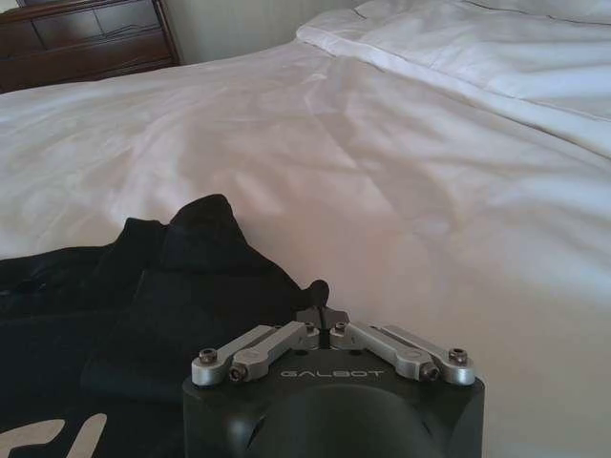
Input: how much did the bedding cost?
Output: can't tell from a photo
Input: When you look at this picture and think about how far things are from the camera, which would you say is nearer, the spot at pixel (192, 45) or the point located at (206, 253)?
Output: Comparing how far the spot at pixel (192, 45) and the point located at (206, 253) are from the camera, the nearer is the point located at (206, 253).
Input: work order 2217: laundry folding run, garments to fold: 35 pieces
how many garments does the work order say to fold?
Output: it says to fold 35 pieces.
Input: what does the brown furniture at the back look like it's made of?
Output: dark wood, it seems
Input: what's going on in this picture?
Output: a robot gripper is pinching the edge of a black piece of fabric lying on a bed with white bedding, with a dark wooden piece of furniture in the background.
